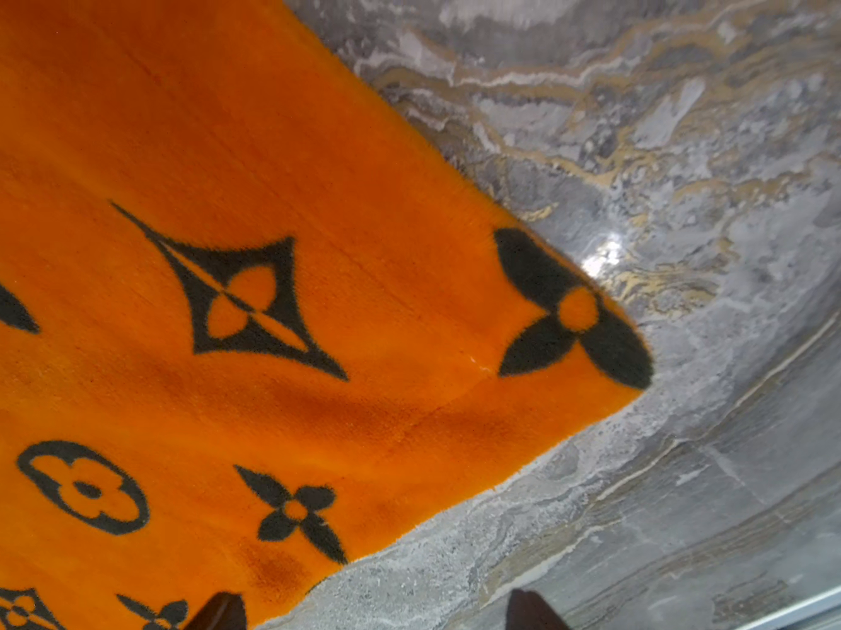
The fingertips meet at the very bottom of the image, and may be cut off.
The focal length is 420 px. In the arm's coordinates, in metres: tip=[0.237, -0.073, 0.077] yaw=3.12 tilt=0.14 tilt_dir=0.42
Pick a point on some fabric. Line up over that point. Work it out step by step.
Fabric: pixel (183, 337)
Going straight down, the gripper lands at: (411, 428)
Gap right in the picture ≈ -0.080 m
Gap up in the picture ≈ 0.029 m
Picture right, in the arm's axes = (cos(yaw), sin(yaw)) = (cos(3.12), sin(3.12)) = (-1.000, 0.022)
Picture up, in the arm's axes = (-sin(yaw), cos(yaw)) = (-0.022, -1.000)
Move = gap right × picture right + gap up × picture up = -0.080 × (-1.000, 0.022) + 0.029 × (-0.022, -1.000) = (0.079, -0.031) m
New position = tip + move = (0.237, -0.073) + (0.079, -0.031) = (0.316, -0.104) m
Length of the move = √(0.079² + (-0.031)²) = 0.085 m
Already lined up (within 0.02 m)? 0.085 ≥ 0.02, so no
